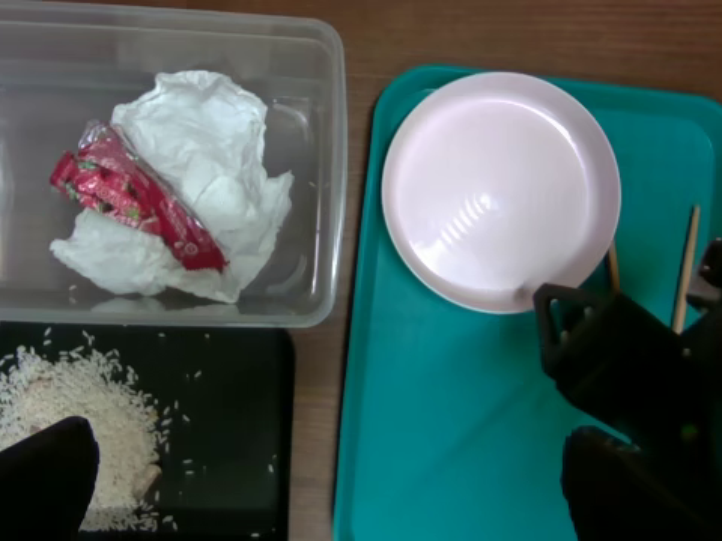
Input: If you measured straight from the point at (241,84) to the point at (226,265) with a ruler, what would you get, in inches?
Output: ~5.5 in
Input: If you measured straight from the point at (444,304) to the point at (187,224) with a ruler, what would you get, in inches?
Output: ~8.1 in
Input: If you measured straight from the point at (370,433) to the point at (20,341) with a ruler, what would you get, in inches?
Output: ~11.2 in
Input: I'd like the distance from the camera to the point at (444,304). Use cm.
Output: ~39.8 cm
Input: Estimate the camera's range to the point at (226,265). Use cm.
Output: ~35.2 cm
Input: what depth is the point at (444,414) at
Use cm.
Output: ~39.5 cm
